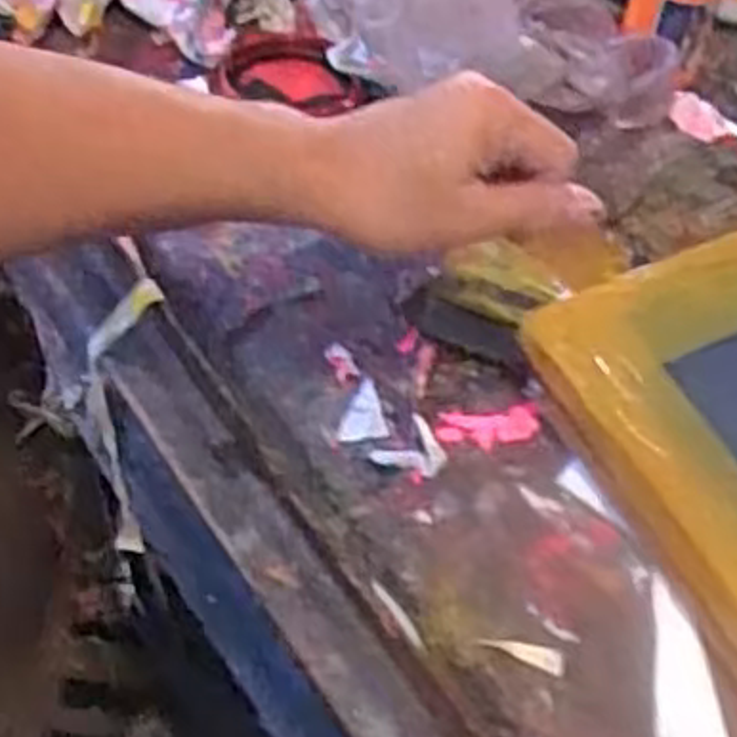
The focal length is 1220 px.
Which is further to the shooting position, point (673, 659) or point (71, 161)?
point (673, 659)

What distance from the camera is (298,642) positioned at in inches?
24.01

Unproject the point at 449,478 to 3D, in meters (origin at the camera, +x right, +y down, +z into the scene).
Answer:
(0.044, 0.059, 0.662)

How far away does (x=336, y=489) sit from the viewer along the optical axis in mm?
665

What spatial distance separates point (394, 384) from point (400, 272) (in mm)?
91

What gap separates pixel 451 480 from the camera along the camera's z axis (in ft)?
2.170

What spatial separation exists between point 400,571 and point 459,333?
0.153 m

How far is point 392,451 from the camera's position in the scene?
671 mm

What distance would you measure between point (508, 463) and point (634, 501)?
0.078 m

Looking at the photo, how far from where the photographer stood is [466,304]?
722mm

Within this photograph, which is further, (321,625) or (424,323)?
(424,323)

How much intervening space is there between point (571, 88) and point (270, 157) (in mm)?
293

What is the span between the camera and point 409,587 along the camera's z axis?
625mm

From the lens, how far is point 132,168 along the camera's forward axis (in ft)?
1.625

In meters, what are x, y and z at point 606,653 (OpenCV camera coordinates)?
(0.117, 0.140, 0.607)

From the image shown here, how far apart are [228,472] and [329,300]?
13.4cm

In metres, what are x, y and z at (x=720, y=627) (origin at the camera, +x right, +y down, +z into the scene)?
(0.172, 0.126, 0.600)

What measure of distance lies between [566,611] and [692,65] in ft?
1.461

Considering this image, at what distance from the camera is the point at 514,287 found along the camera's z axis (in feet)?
2.381

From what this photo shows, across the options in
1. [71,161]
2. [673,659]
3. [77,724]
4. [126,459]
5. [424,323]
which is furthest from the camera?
[77,724]

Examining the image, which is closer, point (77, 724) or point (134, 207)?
point (134, 207)

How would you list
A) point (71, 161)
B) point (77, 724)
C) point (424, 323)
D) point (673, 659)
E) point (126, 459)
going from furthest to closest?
point (77, 724) → point (126, 459) → point (424, 323) → point (673, 659) → point (71, 161)

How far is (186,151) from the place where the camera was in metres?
0.501
